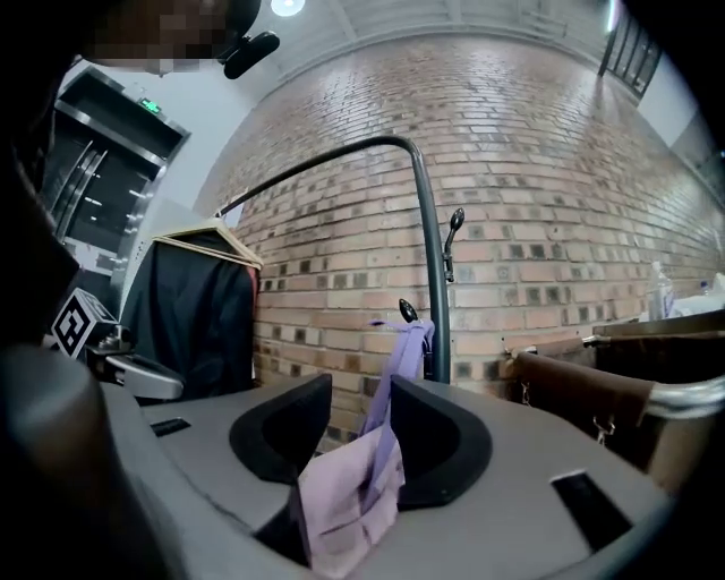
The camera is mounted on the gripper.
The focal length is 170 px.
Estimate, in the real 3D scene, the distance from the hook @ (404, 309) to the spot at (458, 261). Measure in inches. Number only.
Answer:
12.4
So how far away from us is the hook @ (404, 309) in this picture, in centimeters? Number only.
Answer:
23.8
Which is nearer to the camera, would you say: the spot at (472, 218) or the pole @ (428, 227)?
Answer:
pole @ (428, 227)
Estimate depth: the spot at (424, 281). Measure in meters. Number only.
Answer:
0.465
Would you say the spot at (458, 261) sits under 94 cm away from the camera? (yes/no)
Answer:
Yes.
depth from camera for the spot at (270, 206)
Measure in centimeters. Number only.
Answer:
79.4
